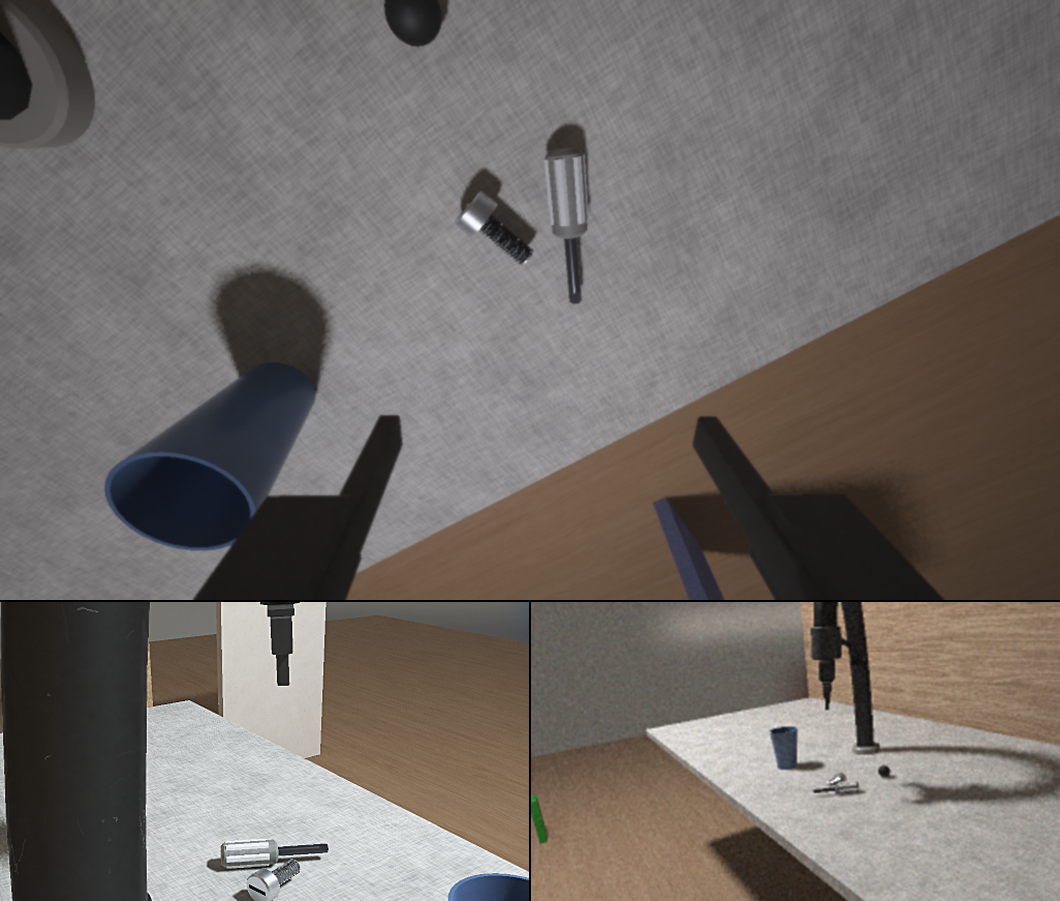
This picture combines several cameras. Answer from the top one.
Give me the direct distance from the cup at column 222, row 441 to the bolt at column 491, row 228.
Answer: ~218 mm.
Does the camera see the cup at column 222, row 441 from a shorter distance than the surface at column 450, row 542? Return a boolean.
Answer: True
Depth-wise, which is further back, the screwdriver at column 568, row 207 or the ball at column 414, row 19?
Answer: The screwdriver.
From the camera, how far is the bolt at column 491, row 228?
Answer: ~280 mm.
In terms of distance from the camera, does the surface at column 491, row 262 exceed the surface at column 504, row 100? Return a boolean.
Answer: True
